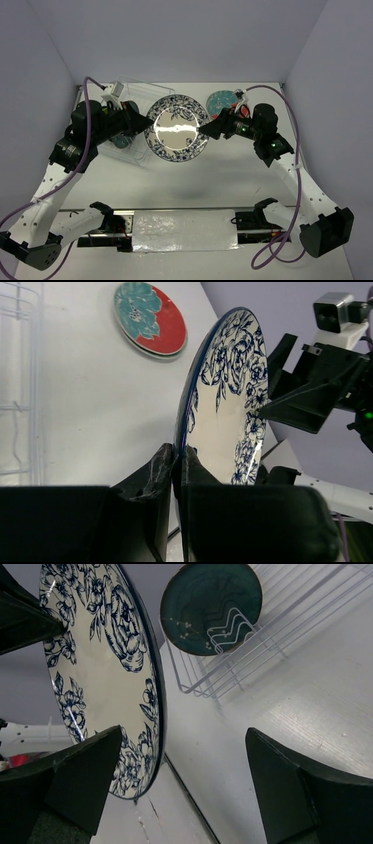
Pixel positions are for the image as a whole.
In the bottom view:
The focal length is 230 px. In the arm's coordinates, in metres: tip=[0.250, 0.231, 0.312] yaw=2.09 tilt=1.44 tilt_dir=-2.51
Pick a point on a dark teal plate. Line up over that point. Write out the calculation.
Dark teal plate: pixel (210, 608)
Going straight down, the gripper lands at: (315, 790)
Offset right in the picture ≈ -0.077 m
Offset up in the picture ≈ 0.345 m
Picture right, in the arm's axes = (cos(yaw), sin(yaw)) = (cos(2.09), sin(2.09)) = (-0.496, 0.868)
Picture up, in the arm's axes = (-sin(yaw), cos(yaw)) = (-0.868, -0.496)
Move = offset right * picture right + offset up * picture up = -0.077 * (-0.496, 0.868) + 0.345 * (-0.868, -0.496) = (-0.261, -0.238) m
New position = tip + move = (0.250, 0.231) + (-0.261, -0.238) = (-0.011, -0.007) m
Distance to move = sqrt((-0.261)^2 + (-0.238)^2) = 0.353 m
Lined up before the move (within 0.02 m)? 0.353 >= 0.02, so no
